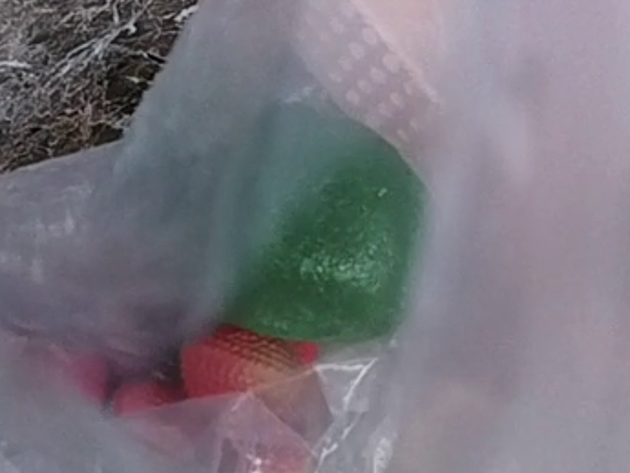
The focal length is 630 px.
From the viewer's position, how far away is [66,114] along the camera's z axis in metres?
0.281

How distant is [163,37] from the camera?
0.303 metres

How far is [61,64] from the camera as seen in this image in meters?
0.284

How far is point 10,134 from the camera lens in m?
0.271

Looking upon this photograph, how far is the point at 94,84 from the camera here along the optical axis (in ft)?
0.945

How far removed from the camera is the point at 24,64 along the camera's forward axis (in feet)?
0.912

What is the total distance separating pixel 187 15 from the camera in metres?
0.310
